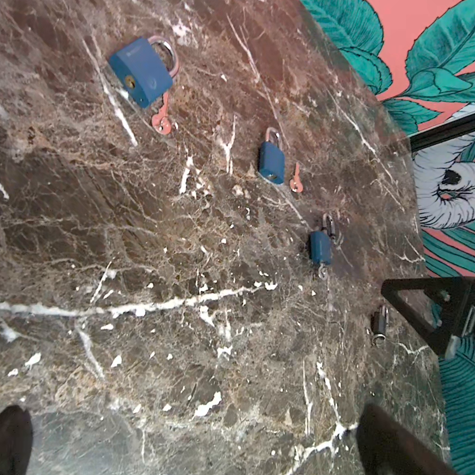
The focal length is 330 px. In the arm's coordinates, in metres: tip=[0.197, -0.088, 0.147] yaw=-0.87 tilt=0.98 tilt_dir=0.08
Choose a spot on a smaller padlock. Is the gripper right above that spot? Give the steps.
Smaller padlock: pixel (269, 156)
Where the gripper would land: (35, 379)
Error right in the picture ~ 0.222 m
Error up in the picture ~ 0.206 m
Picture right, in the arm's axes = (cos(yaw), sin(yaw)) = (cos(-0.87), sin(-0.87)) = (0.645, -0.764)
Picture up, in the arm's axes = (-sin(yaw), cos(yaw)) = (0.764, 0.645)
Move = error right * picture right + error up * picture up = 0.222 * (0.645, -0.764) + 0.206 * (0.764, 0.645) = (0.301, -0.037) m
Goal = tip + move = (0.197, -0.088) + (0.301, -0.037) = (0.498, -0.125) m
Distance to move = sqrt(0.301**2 + (-0.037)**2) = 0.303 m
Lined up (within 0.02 m)? 0.303 >= 0.02, so no
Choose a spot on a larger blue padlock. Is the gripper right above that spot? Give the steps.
Larger blue padlock: pixel (142, 72)
Where the gripper would land: (35, 379)
Error right in the picture ~ 0.050 m
Error up in the picture ~ 0.216 m
Picture right, in the arm's axes = (cos(yaw), sin(yaw)) = (cos(-0.87), sin(-0.87)) = (0.645, -0.764)
Picture up, in the arm's axes = (-sin(yaw), cos(yaw)) = (0.764, 0.645)
Move = error right * picture right + error up * picture up = 0.050 * (0.645, -0.764) + 0.216 * (0.764, 0.645) = (0.197, 0.101) m
Goal = tip + move = (0.197, -0.088) + (0.197, 0.101) = (0.394, 0.013) m
Distance to move = sqrt(0.197**2 + 0.101**2) = 0.221 m
Lined up (within 0.02 m)? 0.221 >= 0.02, so no
